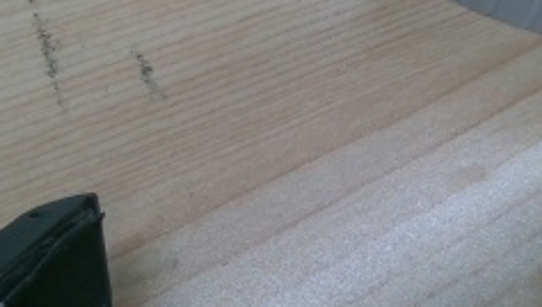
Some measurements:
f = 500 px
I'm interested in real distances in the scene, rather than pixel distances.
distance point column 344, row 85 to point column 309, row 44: 1.6 centimeters.
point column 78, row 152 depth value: 12.2 centimeters.
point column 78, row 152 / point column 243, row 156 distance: 4.0 centimeters.
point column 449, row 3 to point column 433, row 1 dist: 0.5 centimeters.
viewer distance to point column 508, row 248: 10.6 centimeters.
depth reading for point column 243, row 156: 11.9 centimeters.
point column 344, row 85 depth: 12.9 centimeters.
